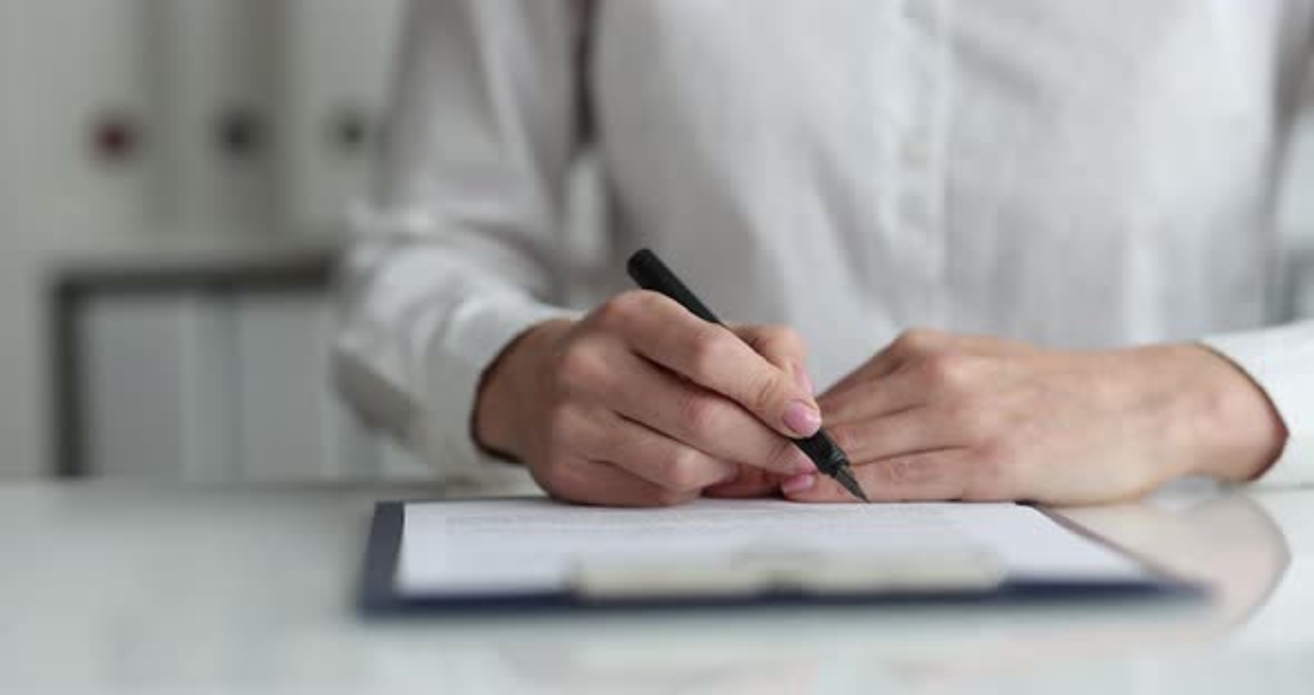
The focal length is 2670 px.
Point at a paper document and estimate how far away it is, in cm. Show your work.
Position in the image: (722, 540)
Endpoints: (401, 546), (1130, 560)
Apparent size = √((1130 - 401)² + (560 - 546)²) = 729 px
Actual size ≈ 20.9 cm
Distance = focal length × actual size / apparent size = 2670 × 20.9 / 729 = 76.5 cm
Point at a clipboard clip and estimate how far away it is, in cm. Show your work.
Position in the image: (789, 575)
Endpoints: (571, 580), (1003, 571)
Apparent size = √((1003 - 571)² + (580 - 571)²) = 432 px
Actual size ≈ 11.1 cm
Distance = focal length × actual size / apparent size = 2670 × 11.1 / 432 = 68.6 cm
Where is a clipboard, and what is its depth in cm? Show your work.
Position in the image: (751, 582)
Endpoints: (364, 582), (1205, 595)
Apparent size = √((1205 - 364)² + (595 - 582)²) = 841 px
Actual size ≈ 21.7 cm
Distance = focal length × actual size / apparent size = 2670 × 21.7 / 841 = 68.9 cm
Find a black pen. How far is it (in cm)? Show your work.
Position in the image: (687, 299)
Endpoints: (638, 252), (869, 500)
Apparent size = √((869 - 638)² + (500 - 252)²) = 339 px
Actual size ≈ 11.4 cm
Distance = focal length × actual size / apparent size = 2670 × 11.4 / 339 = 89.8 cm
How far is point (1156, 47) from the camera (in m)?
1.124
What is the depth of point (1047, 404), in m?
0.895
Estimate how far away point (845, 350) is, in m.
1.152
